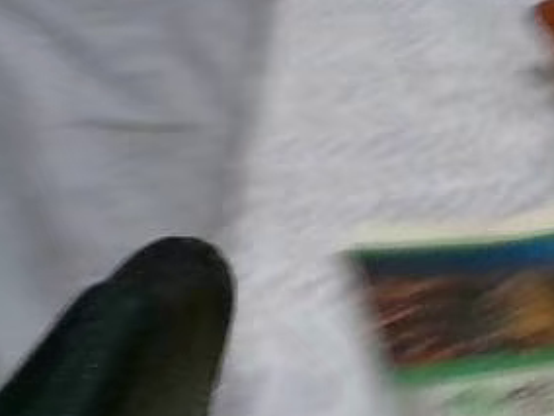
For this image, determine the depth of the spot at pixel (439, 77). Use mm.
585
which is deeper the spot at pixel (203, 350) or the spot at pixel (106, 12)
spot at pixel (106, 12)
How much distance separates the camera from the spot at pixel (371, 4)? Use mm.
676
